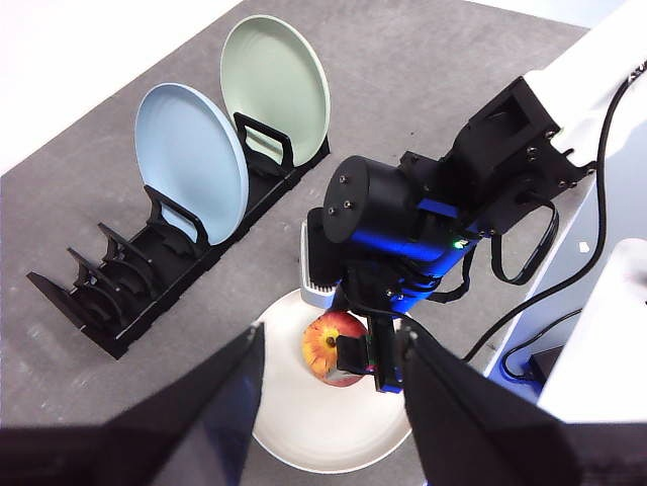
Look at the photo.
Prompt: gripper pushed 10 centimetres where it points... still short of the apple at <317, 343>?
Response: yes

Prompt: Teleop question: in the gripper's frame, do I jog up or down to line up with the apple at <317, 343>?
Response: down

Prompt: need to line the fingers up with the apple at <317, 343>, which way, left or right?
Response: left

